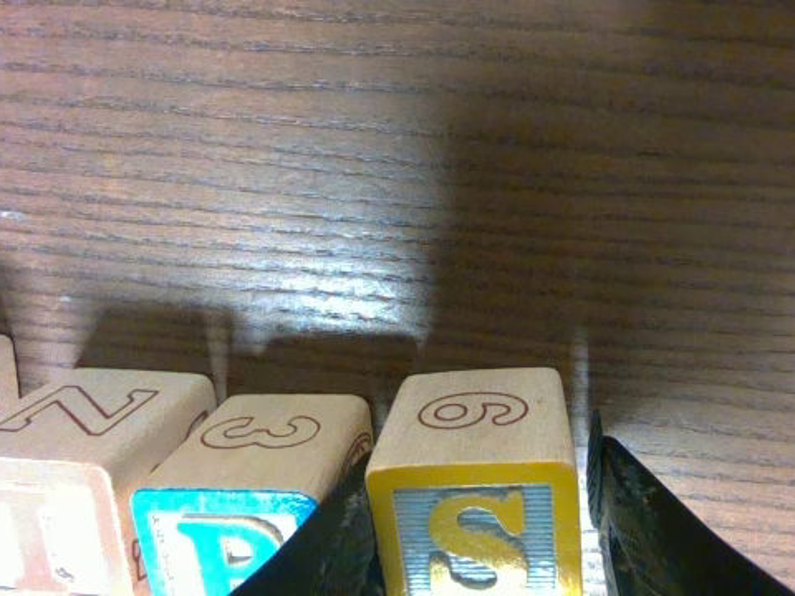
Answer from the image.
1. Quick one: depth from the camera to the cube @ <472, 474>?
It's roughly 7.6 centimetres from the lens.
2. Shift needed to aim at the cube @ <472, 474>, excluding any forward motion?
Translate 0.0 centimetres to the left and 1.6 centimetres up.
